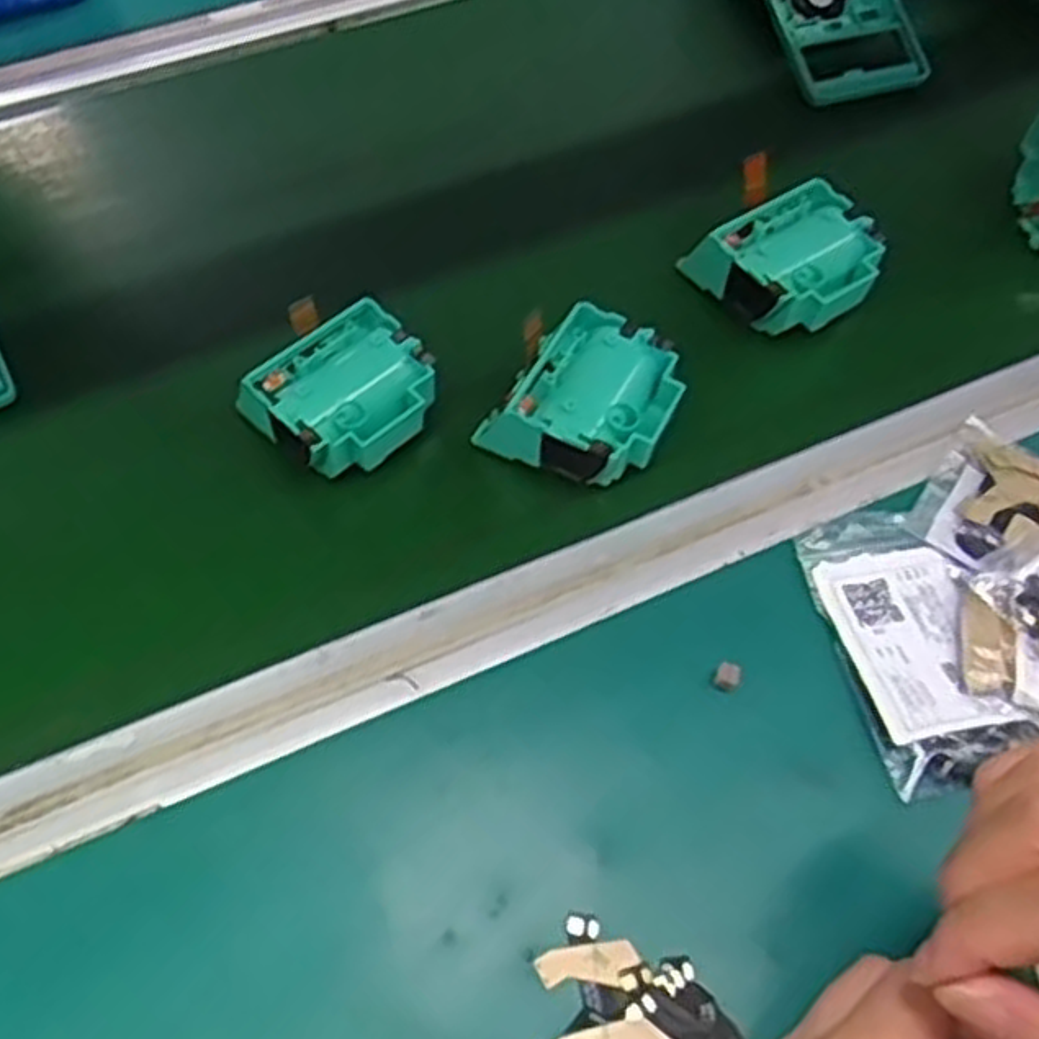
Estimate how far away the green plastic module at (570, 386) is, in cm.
49.3
